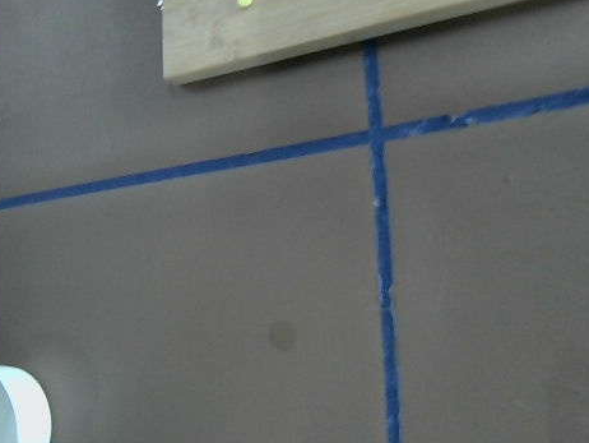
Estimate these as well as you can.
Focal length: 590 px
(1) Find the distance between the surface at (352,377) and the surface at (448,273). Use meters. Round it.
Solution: 0.10m
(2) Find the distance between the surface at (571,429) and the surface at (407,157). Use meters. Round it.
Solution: 0.19m
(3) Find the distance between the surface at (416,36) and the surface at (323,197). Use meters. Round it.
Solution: 0.12m
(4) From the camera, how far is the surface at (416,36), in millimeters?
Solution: 401mm
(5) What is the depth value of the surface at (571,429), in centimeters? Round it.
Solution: 34cm
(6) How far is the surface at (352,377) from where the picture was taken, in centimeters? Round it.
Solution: 40cm
